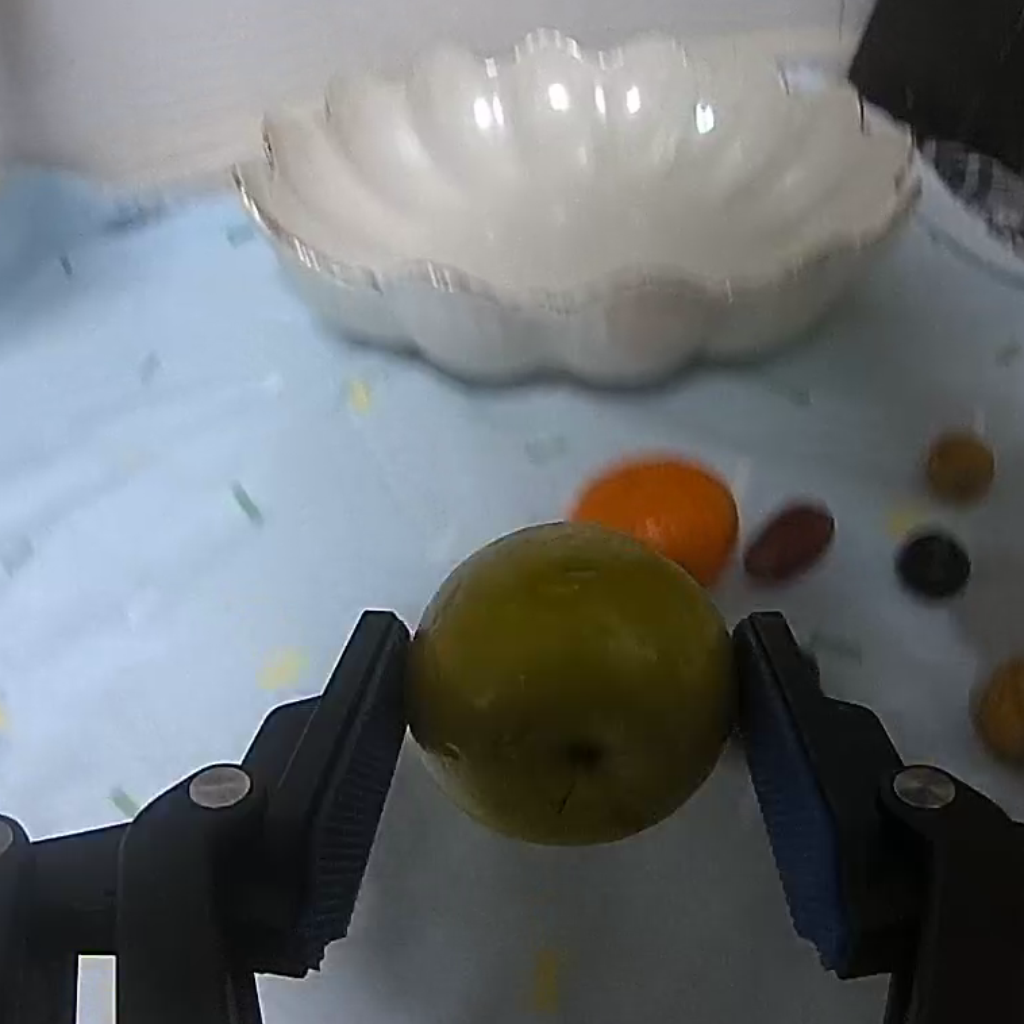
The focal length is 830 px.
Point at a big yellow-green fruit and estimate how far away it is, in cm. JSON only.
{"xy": [568, 673], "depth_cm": 9.8}
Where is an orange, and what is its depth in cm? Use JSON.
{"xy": [681, 509], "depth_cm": 21.4}
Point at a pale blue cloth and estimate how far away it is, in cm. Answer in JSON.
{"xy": [147, 497], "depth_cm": 26.2}
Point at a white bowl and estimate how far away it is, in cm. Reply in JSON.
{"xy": [620, 216], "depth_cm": 39.8}
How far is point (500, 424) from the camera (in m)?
0.287
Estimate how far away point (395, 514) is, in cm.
25.6
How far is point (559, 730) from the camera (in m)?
0.098
